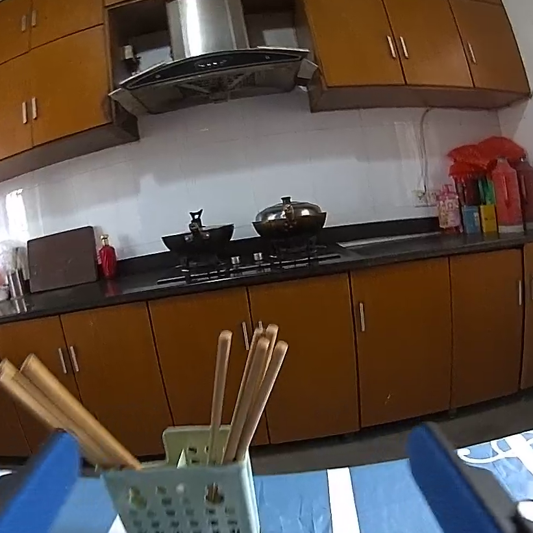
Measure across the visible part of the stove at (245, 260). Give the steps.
Real size ~ 77.7 cm
Endpoints: (169, 272), (341, 247)
Apparent size = sqrt((341 - 169)**2 + (272 - 247)**2) = 174 px
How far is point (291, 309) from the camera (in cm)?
148.1
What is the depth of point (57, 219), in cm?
199.5
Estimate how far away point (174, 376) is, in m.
1.551
